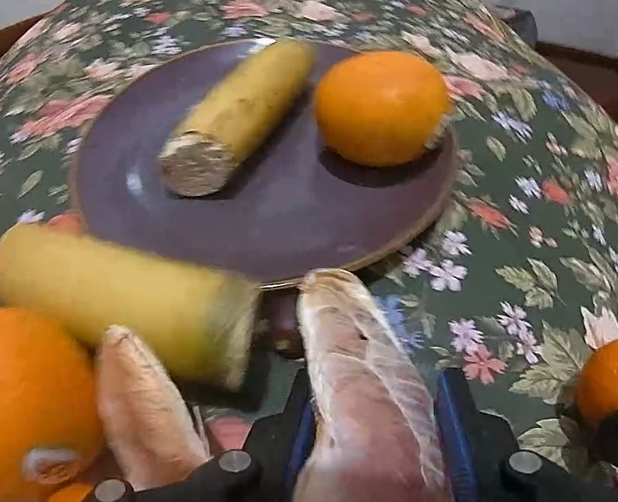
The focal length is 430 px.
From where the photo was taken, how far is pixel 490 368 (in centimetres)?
14.2

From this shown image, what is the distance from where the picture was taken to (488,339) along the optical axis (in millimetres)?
149

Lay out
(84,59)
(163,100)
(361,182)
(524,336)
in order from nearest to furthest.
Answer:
(524,336) → (361,182) → (163,100) → (84,59)

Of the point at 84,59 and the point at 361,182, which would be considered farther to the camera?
the point at 84,59

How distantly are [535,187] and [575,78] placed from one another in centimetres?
190.4

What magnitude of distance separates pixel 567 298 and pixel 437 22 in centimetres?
33.3

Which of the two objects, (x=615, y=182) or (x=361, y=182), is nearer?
(x=361, y=182)

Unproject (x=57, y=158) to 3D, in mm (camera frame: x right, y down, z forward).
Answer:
(-142, -52, 204)

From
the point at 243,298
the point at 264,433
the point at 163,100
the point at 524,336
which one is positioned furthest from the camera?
the point at 163,100

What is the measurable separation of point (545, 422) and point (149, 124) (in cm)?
23.9

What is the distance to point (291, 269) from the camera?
0.158 meters

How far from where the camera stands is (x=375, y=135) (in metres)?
0.179

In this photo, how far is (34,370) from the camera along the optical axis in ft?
0.295

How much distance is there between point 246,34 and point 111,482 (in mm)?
344

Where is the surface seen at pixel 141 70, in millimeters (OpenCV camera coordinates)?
(-133, -137, 290)

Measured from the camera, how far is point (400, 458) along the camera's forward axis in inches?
3.11

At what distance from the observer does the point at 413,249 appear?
177mm

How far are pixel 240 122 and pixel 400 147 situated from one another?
0.238 ft

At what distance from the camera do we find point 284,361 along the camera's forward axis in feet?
0.483

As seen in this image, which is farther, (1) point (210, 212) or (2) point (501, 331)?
(1) point (210, 212)

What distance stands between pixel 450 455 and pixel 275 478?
0.038m

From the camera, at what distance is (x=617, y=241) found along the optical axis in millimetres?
204

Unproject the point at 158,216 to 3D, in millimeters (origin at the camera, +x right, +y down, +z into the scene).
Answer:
(-69, -16, 185)
